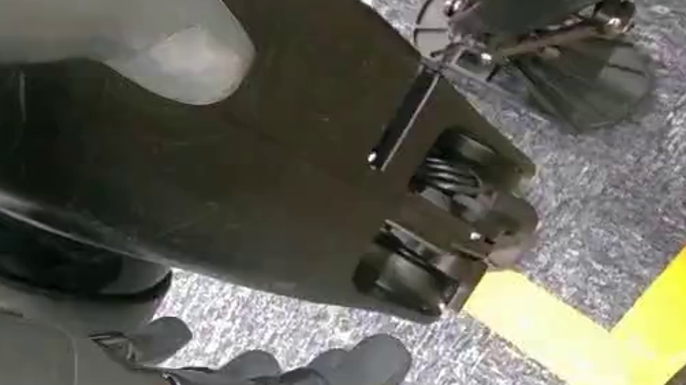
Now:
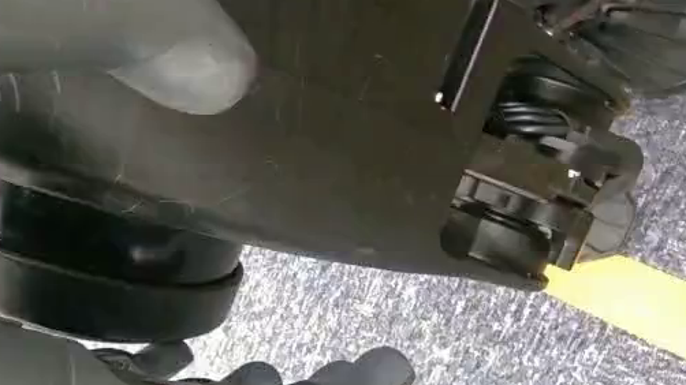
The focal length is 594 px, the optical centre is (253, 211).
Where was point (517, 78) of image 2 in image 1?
[445, 136]
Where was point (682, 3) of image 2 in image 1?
[606, 52]
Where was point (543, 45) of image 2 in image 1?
[469, 121]
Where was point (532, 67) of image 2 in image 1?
[458, 131]
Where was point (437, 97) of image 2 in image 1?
[371, 157]
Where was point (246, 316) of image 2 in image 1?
hidden
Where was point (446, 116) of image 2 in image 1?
[375, 175]
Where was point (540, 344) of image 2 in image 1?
[430, 340]
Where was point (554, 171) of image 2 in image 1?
[459, 231]
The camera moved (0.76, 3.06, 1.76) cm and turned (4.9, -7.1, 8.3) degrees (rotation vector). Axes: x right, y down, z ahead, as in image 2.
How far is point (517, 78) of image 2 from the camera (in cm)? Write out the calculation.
In image 1: (445, 136)
Lens distortion: small
With the camera's turn undone = (445, 136) rotated by (-4.9, 7.1, -8.3) degrees = (518, 151)
Shift in y = 151 - 78 = 73 px
Pixels from centre = 151 - 211 = -60 px
Depth = (focal length * move down - pixels from centre * move ahead) / shift = (594 * 3.06 - (-60) * 1.76) / 73 = (1817.64 - (-105.6)) / 73 = 1923.24 / 73 = 26.3 cm
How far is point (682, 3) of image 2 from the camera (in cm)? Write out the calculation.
In image 1: (606, 52)
Lens distortion: small
With the camera's turn undone = (606, 52) rotated by (-4.9, 7.1, -8.3) degrees = (678, 37)
Shift in y = 37 - 3 = 34 px
Pixels from centre = 37 - 211 = -174 px
Depth = (focal length * move down - pixels from centre * move ahead) / shift = (594 * 3.06 - (-174) * 1.76) / 34 = (1817.64 - (-306.24)) / 34 = 2123.88 / 34 = 62.5 cm
